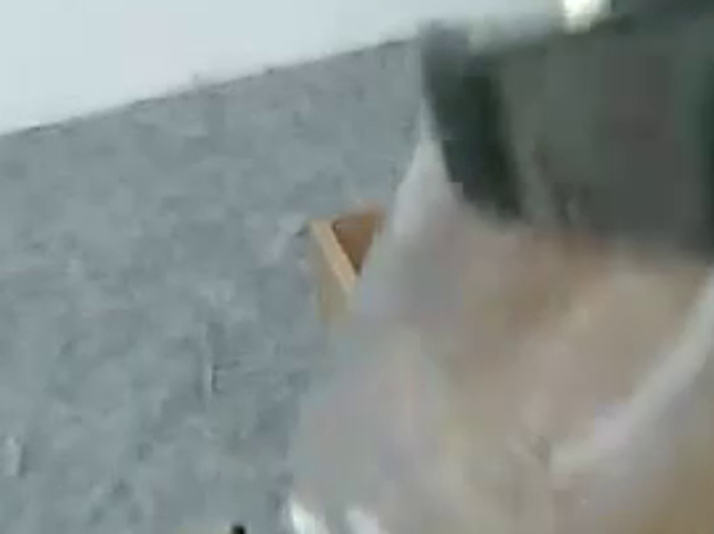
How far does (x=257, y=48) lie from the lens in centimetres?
47.2

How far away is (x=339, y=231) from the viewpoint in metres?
0.356

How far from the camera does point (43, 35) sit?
440mm

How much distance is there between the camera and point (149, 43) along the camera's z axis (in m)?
0.456

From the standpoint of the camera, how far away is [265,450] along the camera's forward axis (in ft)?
1.015

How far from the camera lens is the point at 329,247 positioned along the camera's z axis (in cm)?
34.7

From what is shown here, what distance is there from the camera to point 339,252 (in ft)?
1.139

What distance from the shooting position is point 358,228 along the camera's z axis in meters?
0.361
